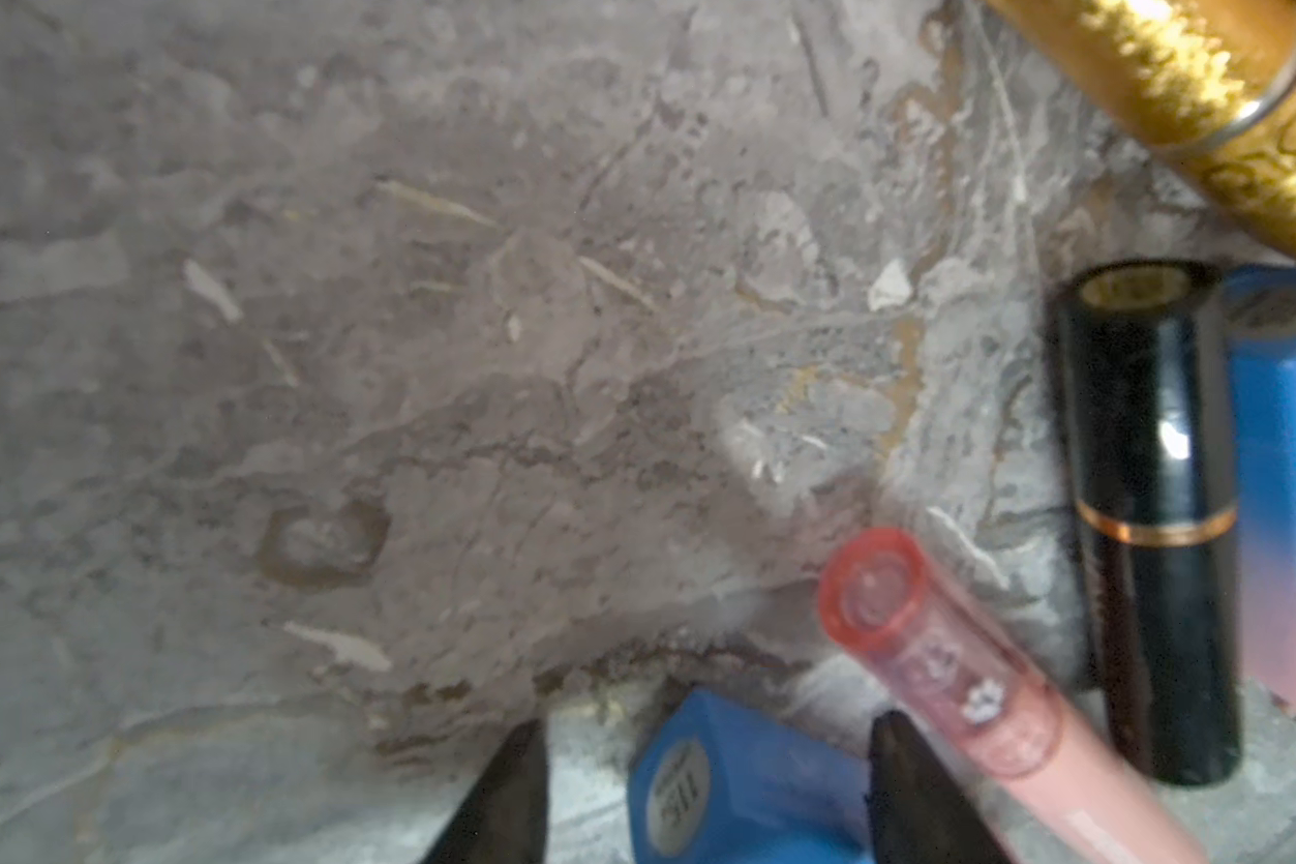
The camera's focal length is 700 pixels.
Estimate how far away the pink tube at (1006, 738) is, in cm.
9.8
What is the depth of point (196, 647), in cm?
7.8
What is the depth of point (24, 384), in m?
0.066
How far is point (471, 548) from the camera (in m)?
0.084
